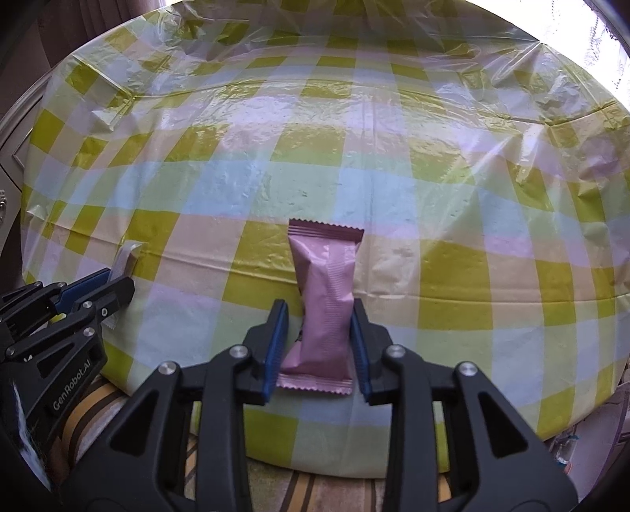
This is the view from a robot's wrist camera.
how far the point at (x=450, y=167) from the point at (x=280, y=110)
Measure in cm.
about 17.4 centimeters
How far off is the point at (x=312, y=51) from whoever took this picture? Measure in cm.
about 31.9 centimeters
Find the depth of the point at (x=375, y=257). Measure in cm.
about 14.1 centimeters
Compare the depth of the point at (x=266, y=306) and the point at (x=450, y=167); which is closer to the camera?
the point at (x=266, y=306)
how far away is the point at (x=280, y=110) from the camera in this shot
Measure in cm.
about 21.9 centimeters
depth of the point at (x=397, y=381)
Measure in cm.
about 6.2 centimeters
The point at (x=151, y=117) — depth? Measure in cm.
about 24.2 centimeters
